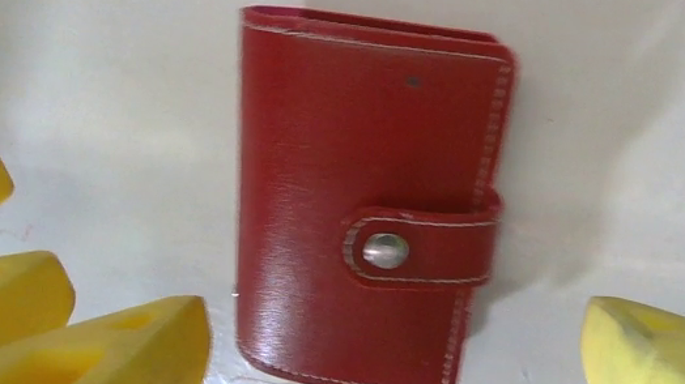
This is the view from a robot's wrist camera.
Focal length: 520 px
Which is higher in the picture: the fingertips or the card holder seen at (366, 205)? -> the card holder seen at (366, 205)
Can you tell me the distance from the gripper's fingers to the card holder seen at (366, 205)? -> 0.039 meters
